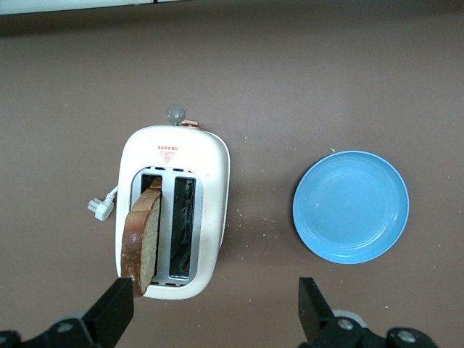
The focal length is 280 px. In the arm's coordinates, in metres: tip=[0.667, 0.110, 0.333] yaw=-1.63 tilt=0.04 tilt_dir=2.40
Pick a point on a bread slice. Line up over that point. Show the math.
Bread slice: at (142, 220)
Spot straight below the gripper: (234, 188)
Error right in the picture ≈ -0.085 m
Error up in the picture ≈ 0.006 m (measured in the arm's xy plane; from this camera angle, the point appears below the landing spot)
Picture right, in the arm's axes = (cos(yaw), sin(yaw)) = (cos(-1.63), sin(-1.63)) = (-0.059, -0.998)
Picture up, in the arm's axes = (-sin(yaw), cos(yaw)) = (0.998, -0.059)
Move = error right × picture right + error up × picture up = -0.085 × (-0.059, -0.998) + 0.006 × (0.998, -0.059) = (0.011, 0.084) m
Goal = tip + move = (0.667, 0.110) + (0.011, 0.084) = (0.678, 0.194) m
Length of the move = √(0.011² + 0.084²) = 0.085 m
Lined up already (within 0.02 m)? 0.085 ≥ 0.02, so no
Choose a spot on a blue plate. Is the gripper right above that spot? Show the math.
Blue plate: at (351, 199)
Spot straight below the gripper: (234, 188)
Error right in the picture ≈ 0.207 m
Error up in the picture ≈ -0.020 m
Picture right, in the arm's axes = (cos(yaw), sin(yaw)) = (cos(-1.63), sin(-1.63)) = (-0.059, -0.998)
Picture up, in the arm's axes = (-sin(yaw), cos(yaw)) = (0.998, -0.059)
Move = error right × picture right + error up × picture up = 0.207 × (-0.059, -0.998) + (-0.020) × (0.998, -0.059) = (-0.032, -0.205) m
Goal = tip + move = (0.667, 0.110) + (-0.032, -0.205) = (0.635, -0.095) m
Length of the move = √((-0.032)² + (-0.205)²) = 0.207 m
Lined up (within 0.02 m)? 0.207 ≥ 0.02, so no
